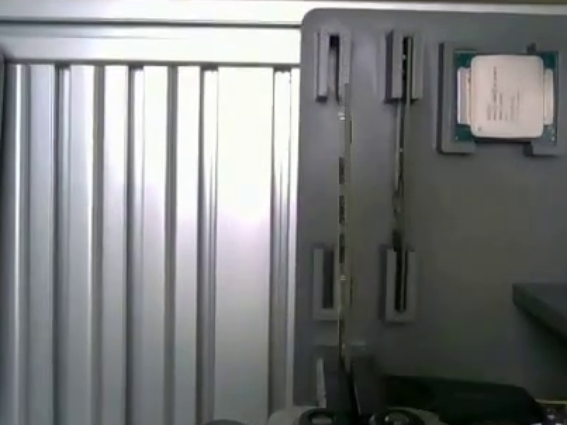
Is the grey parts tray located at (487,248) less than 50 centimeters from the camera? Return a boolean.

true

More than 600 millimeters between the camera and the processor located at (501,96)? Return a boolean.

false

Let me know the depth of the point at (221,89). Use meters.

~0.298 meters

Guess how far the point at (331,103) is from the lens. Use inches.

~11.2 inches

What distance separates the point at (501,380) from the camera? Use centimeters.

~30.0 centimeters

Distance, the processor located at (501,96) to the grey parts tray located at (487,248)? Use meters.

~0.081 meters

